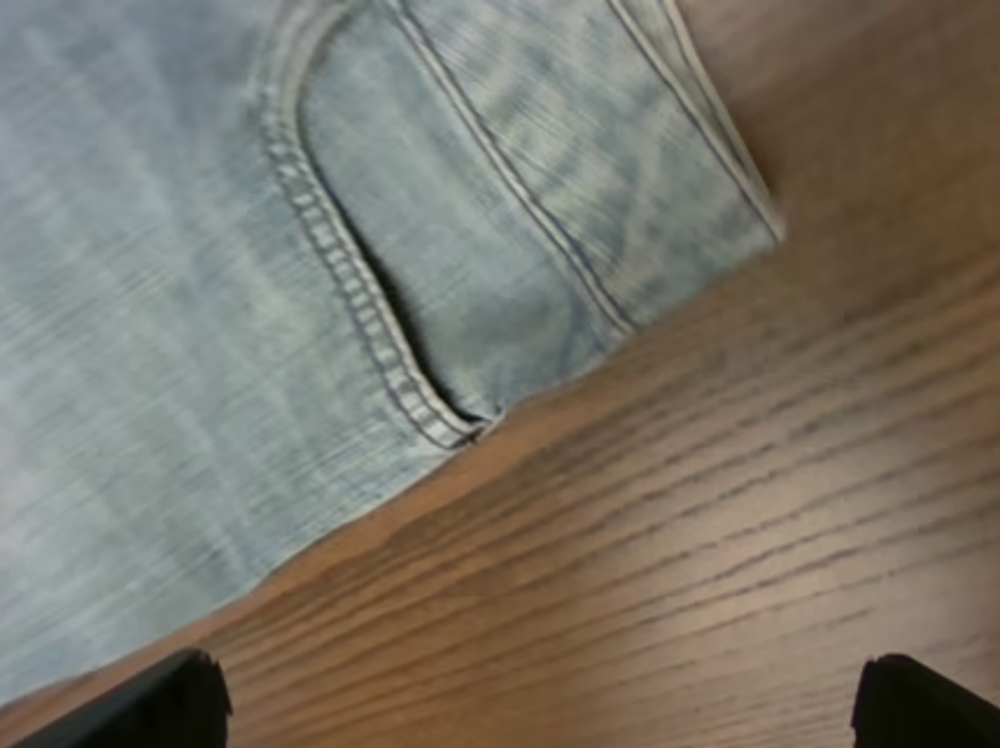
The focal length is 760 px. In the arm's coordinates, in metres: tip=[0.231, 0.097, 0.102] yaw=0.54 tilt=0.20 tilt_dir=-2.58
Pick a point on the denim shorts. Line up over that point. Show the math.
Denim shorts: at (222, 236)
Spot straight below the gripper: (628, 371)
Error right in the image: about -0.109 m
Error up in the image: about 0.030 m
Image right, in the arm's axes = (cos(yaw), sin(yaw)) = (cos(0.54), sin(0.54)) = (0.858, 0.514)
Image up, in the arm's axes = (-sin(yaw), cos(yaw)) = (-0.514, 0.858)
Move = error right * image right + error up * image up = -0.109 * (0.858, 0.514) + 0.030 * (-0.514, 0.858) = (-0.109, -0.030) m
Goal = tip + move = (0.231, 0.097) + (-0.109, -0.030) = (0.122, 0.067) m
Distance to move = sqrt((-0.109)^2 + (-0.030)^2) = 0.113 m
Lined up to begin with (within 0.02 m)? 0.113 >= 0.02, so no
